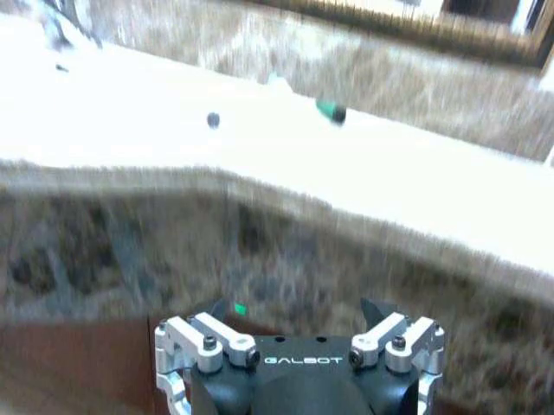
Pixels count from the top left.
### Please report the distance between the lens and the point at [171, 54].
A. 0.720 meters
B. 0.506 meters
A

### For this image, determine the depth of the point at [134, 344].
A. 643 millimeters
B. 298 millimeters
A

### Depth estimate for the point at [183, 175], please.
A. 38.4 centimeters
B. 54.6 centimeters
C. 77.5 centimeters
A

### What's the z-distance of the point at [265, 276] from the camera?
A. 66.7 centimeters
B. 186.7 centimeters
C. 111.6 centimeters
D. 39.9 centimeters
D

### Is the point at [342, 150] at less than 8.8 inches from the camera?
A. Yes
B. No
B

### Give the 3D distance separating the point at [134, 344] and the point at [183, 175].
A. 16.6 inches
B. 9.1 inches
A

